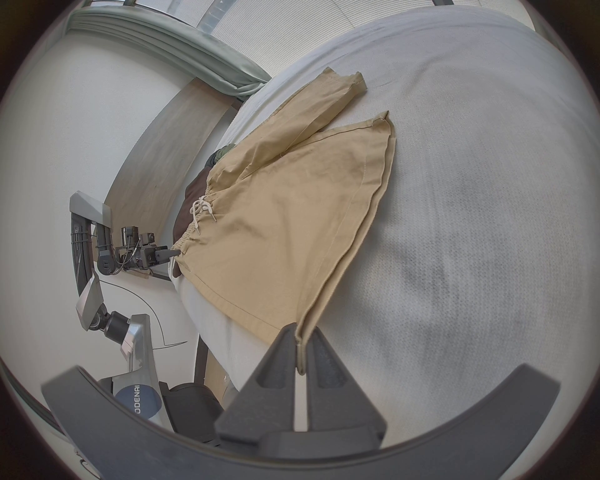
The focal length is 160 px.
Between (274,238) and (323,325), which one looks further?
(274,238)

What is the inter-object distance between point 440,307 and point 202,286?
314mm

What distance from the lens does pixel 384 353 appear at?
0.088 m

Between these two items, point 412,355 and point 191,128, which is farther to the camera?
point 191,128

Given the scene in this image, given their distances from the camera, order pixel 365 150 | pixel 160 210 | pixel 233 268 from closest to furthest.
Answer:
pixel 365 150, pixel 233 268, pixel 160 210

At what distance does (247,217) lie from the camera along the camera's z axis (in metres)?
0.234

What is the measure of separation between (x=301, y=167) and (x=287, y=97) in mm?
389

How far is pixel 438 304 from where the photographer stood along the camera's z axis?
0.256 ft

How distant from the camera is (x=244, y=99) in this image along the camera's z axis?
1.006 meters

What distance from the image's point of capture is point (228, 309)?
0.637 feet

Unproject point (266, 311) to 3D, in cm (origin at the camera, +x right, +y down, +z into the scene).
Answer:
(-3.4, 7.2, 15.6)

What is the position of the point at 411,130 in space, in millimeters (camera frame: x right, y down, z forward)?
(110, -108, 120)

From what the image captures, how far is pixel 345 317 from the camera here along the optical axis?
0.382 feet

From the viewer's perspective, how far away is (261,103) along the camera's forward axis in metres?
0.610

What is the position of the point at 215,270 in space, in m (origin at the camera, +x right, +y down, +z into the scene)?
(-0.137, 0.049, 0.243)

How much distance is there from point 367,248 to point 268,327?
119mm

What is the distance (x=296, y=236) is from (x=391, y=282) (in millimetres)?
96

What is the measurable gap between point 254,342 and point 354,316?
0.422 ft

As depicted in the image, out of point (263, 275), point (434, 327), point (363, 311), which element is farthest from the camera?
point (263, 275)

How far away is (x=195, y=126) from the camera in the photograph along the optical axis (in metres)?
0.848

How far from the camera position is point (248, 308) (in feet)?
0.565

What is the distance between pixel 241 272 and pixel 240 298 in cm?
3.3

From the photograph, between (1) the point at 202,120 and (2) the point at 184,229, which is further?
(1) the point at 202,120
